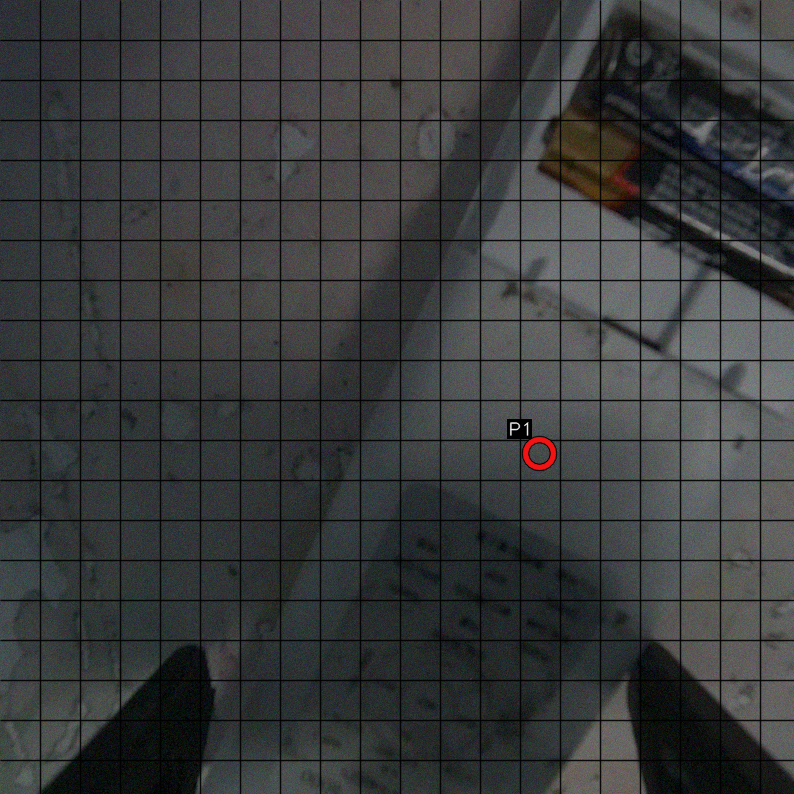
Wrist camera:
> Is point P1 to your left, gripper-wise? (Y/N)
N.
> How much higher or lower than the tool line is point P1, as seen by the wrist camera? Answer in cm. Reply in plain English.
Shift 4.0 cm up to line up.
